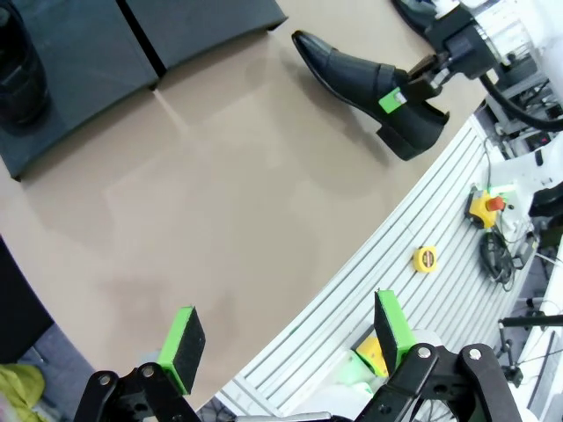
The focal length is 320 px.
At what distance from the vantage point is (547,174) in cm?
64.3

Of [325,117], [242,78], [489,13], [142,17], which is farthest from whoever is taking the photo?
[325,117]

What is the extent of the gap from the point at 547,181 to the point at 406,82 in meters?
0.621

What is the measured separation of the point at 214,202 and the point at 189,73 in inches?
7.79

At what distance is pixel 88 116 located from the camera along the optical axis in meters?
0.303

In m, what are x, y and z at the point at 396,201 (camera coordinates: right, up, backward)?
(0.190, 0.025, -0.515)

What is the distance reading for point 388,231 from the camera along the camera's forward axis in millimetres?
672

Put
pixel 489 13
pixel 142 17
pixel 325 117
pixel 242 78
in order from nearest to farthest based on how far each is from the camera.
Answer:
1. pixel 489 13
2. pixel 142 17
3. pixel 242 78
4. pixel 325 117

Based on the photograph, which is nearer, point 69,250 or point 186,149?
point 69,250

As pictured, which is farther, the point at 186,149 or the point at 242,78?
the point at 242,78

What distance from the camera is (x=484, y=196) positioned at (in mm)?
740

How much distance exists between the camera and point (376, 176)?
0.509 metres

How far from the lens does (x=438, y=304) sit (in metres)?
0.693

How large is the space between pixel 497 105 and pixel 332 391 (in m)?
2.537

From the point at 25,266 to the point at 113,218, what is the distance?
136mm

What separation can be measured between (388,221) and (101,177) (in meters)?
0.563

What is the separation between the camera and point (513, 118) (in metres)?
2.083

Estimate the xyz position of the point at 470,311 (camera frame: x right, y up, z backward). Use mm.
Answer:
(503, -256, -732)

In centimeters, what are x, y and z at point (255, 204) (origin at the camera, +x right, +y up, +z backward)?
(-3.7, 1.6, -42.5)

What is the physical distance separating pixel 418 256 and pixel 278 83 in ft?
1.541

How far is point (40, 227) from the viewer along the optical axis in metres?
0.316

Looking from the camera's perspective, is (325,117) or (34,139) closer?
(34,139)

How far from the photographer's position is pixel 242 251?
0.407 metres
